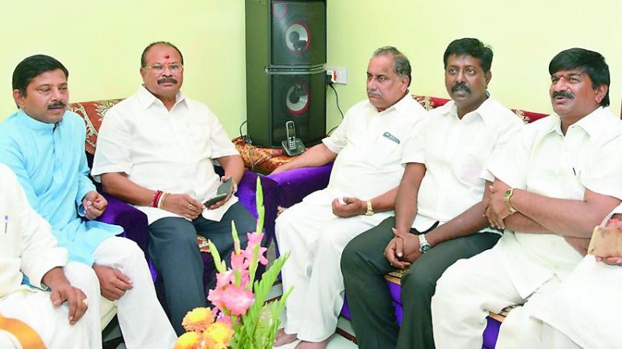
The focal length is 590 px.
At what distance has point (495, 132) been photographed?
7.51ft

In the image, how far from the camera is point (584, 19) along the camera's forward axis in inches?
99.6

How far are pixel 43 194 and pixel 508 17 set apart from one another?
2174 mm

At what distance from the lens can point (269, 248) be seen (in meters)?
3.37

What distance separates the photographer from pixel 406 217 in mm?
2402

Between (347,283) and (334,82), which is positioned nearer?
(347,283)

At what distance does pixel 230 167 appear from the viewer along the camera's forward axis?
291cm

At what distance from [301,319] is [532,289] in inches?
38.7

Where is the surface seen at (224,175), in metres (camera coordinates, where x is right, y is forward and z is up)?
(-0.44, 2.97, -0.01)

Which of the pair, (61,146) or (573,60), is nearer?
(573,60)

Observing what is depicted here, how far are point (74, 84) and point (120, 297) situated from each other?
4.40 ft

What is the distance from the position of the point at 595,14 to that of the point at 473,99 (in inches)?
27.6

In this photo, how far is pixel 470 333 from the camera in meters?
1.95

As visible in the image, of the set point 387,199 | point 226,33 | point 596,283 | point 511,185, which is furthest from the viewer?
point 226,33

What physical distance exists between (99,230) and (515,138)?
1612 millimetres

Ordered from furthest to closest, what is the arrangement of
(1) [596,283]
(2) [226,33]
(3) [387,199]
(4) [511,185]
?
(2) [226,33], (3) [387,199], (4) [511,185], (1) [596,283]

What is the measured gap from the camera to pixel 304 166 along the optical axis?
3.03 m

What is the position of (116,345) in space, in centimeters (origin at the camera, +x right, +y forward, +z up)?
(-80, 242, -70)

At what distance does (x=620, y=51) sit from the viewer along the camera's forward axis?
2451mm

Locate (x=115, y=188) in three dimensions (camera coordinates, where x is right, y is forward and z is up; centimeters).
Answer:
(-85, 257, -6)

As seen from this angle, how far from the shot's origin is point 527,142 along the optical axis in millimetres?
2123

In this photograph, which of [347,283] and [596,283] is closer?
[596,283]

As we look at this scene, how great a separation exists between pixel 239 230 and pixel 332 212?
0.43 m
